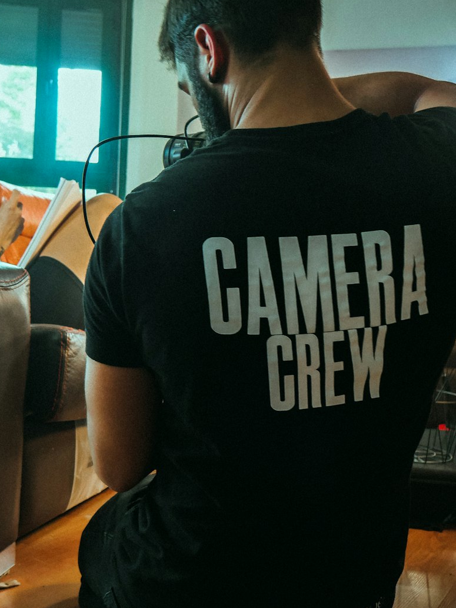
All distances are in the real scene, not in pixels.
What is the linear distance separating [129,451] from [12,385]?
0.45m

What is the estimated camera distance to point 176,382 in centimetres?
53

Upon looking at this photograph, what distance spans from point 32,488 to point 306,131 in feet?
3.01

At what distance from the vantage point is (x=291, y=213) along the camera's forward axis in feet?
1.64

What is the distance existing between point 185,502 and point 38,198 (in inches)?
86.3

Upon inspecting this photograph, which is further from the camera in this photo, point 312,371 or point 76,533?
point 76,533

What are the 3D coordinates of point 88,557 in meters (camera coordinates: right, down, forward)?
(-0.20, 0.36, 0.91)

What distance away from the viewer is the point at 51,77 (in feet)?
11.9

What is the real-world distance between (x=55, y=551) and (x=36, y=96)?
3.04 meters

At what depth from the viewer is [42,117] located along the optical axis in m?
3.60

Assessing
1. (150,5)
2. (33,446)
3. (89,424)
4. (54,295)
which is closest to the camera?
(89,424)

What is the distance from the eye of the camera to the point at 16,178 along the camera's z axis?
3.64m

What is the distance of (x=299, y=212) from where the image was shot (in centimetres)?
50

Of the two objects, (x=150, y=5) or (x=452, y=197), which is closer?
(x=452, y=197)

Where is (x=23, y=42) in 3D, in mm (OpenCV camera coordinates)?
(-1182, -1513, 3589)

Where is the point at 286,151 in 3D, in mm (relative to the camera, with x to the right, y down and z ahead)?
(47, -124, 513)

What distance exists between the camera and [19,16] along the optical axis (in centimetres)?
357

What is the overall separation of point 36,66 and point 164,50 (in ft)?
10.9

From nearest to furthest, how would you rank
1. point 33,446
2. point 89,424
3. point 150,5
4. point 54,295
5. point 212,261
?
1. point 212,261
2. point 89,424
3. point 33,446
4. point 54,295
5. point 150,5

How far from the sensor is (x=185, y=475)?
0.59m

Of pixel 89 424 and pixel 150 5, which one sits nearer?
pixel 89 424

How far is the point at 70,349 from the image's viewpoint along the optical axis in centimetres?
112

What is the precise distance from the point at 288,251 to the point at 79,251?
96 centimetres
